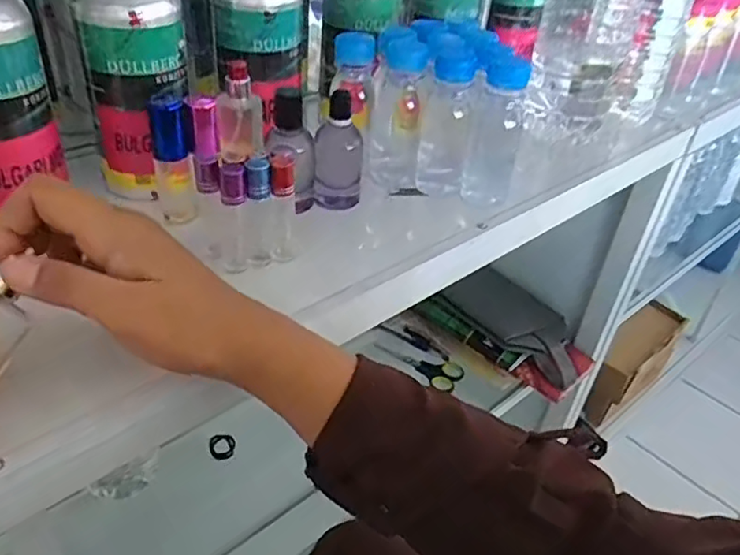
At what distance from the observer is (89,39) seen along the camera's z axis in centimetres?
40.5

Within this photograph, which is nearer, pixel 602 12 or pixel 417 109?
pixel 417 109

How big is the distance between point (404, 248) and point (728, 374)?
57.23 inches

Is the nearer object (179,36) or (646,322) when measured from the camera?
(179,36)

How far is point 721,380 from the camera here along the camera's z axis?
1618 millimetres

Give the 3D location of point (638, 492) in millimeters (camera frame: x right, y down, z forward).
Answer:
(620, 495, 1394)

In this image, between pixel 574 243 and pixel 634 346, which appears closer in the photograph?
pixel 574 243

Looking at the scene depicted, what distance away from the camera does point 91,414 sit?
67.8cm

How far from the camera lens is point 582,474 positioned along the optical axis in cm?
33.6

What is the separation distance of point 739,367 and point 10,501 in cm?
171.9

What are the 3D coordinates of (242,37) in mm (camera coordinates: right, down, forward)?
(-99, -186, 469)

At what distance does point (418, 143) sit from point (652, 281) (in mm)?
908

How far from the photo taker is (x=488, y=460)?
1.038 ft

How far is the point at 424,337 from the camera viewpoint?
2.947ft

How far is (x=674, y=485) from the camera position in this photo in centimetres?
134.3

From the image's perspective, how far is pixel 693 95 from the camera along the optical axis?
111.4cm

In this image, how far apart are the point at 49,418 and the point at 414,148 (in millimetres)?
487

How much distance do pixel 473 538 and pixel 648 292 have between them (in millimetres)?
1093

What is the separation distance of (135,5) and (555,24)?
382 millimetres

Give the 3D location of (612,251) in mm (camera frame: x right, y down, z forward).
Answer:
(326, -34, 813)

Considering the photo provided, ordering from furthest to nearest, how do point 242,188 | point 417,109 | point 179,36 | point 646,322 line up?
point 646,322 → point 417,109 → point 179,36 → point 242,188

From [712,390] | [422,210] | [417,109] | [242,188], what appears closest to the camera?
[242,188]

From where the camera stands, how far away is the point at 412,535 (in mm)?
316
